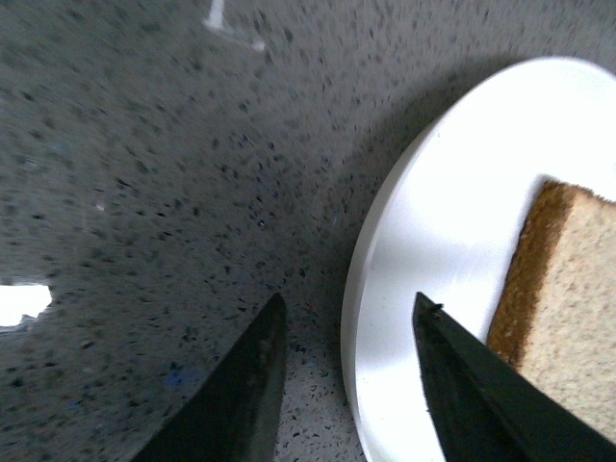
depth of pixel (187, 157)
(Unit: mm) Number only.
100

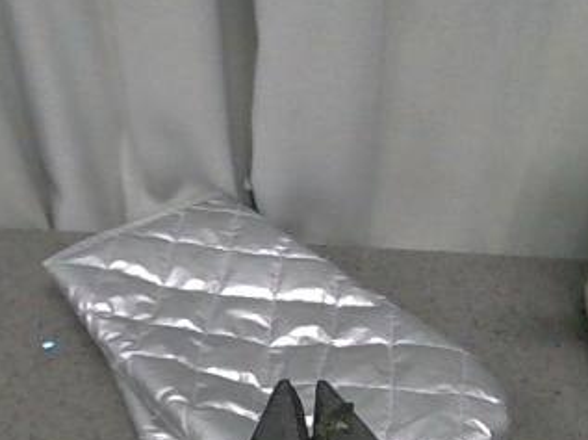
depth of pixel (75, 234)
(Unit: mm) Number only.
548

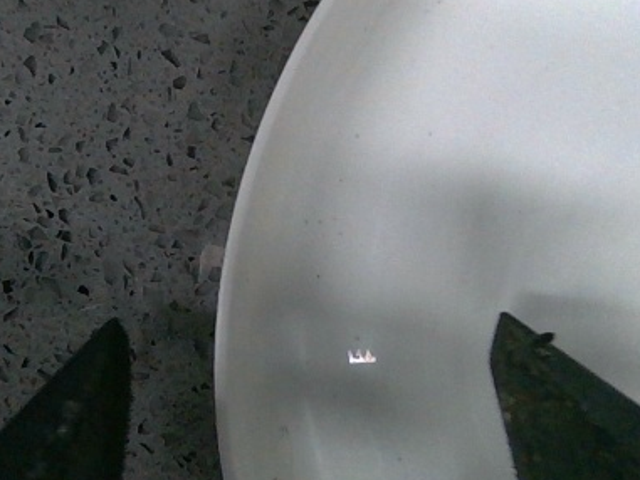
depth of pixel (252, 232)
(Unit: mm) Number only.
93

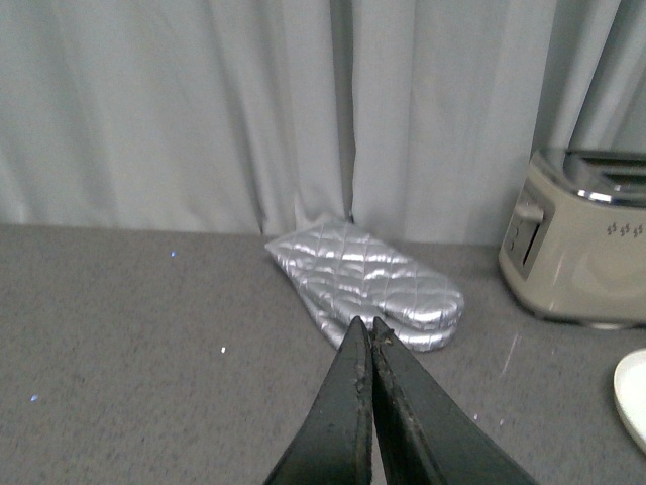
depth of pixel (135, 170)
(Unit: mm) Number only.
626

